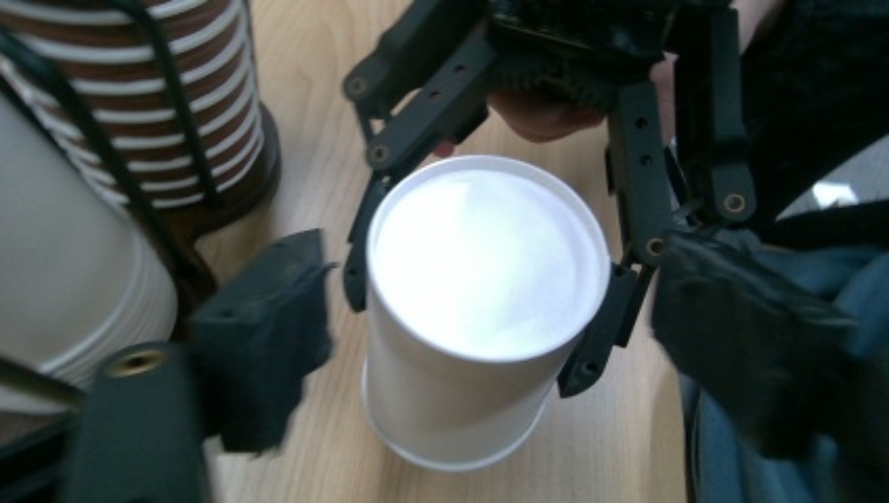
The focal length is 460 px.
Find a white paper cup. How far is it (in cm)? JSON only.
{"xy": [489, 252], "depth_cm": 10.3}
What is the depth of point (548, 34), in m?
0.122
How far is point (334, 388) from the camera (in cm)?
20.9
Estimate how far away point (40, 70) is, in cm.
11.0
